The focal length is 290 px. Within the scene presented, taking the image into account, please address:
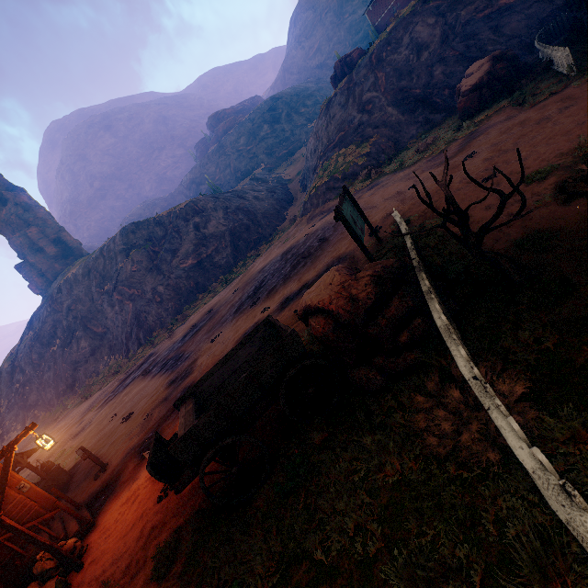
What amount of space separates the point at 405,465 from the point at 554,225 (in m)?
5.06

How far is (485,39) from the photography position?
21141 millimetres

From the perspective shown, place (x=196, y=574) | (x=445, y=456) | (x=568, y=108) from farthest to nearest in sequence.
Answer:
(x=568, y=108), (x=196, y=574), (x=445, y=456)

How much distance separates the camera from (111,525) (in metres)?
7.19

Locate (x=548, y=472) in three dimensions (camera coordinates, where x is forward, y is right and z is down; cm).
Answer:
(211, 182, 128)

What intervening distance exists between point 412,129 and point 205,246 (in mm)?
23480

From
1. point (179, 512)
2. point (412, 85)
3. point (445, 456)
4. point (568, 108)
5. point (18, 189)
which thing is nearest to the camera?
point (445, 456)

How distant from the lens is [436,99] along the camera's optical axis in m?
22.2

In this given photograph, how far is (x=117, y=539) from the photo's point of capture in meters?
6.55

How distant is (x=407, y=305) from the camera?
15.8ft

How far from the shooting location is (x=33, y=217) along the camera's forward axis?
53.6m

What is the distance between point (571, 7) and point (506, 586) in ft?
88.8

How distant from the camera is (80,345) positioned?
3750cm

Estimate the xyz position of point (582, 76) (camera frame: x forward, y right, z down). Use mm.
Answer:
(10328, 10151, -7633)

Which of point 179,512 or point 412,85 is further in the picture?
point 412,85

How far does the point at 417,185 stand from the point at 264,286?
9386 millimetres

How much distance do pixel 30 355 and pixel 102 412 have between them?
3315cm

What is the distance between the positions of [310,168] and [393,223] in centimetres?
2620

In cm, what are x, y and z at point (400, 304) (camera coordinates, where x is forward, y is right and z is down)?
(484, 175, 17)

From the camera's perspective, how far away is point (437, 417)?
11.7 feet

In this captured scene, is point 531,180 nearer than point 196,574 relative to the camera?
No

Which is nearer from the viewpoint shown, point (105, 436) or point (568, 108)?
point (568, 108)

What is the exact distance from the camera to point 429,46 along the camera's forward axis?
23.1 metres
